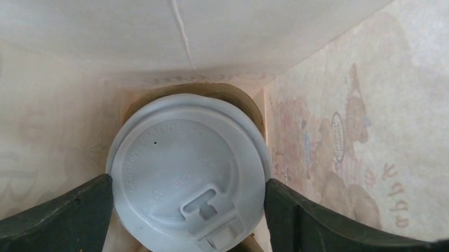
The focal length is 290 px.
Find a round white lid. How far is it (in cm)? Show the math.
Position in the image: (188, 160)
Edge pixels: (107, 163), (264, 191)
Apparent span = √((264 - 107)² + (191 - 163)²) = 159 px
True span ≈ 7.5 cm
Depth = focal length · true span / apparent span = 290 · 7.5 / 159 = 13.7 cm
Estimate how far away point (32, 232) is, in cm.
8.0
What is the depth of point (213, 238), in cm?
13.6
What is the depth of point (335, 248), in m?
0.07
